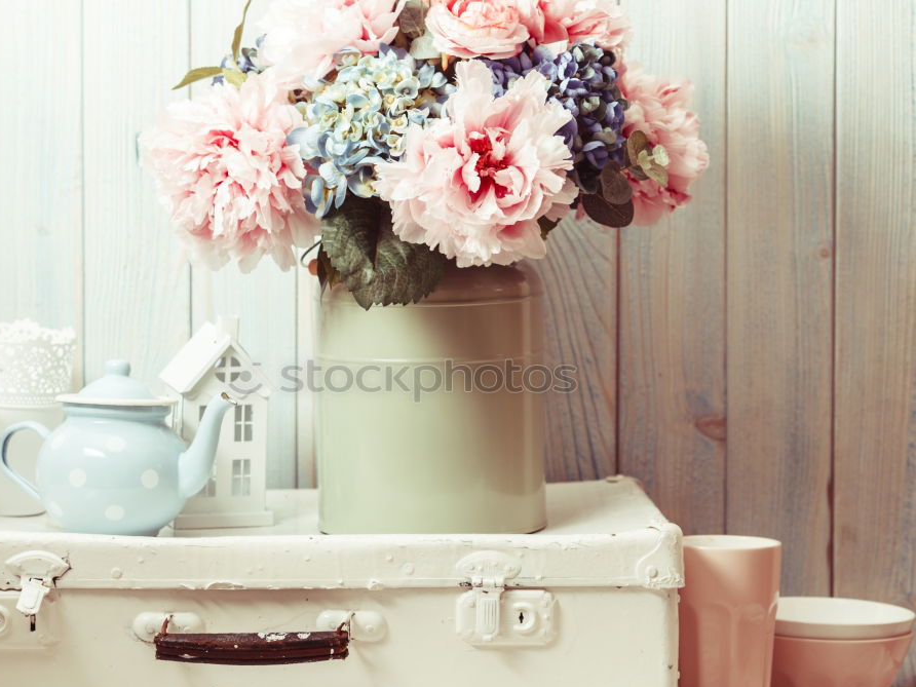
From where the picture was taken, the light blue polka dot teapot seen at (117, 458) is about 100 cm away.
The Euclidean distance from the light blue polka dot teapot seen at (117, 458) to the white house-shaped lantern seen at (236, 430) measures 12 cm.
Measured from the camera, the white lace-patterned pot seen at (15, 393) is 110 cm away.
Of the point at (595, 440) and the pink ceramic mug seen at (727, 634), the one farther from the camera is the point at (595, 440).
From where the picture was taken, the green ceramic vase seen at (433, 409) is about 101 cm away.
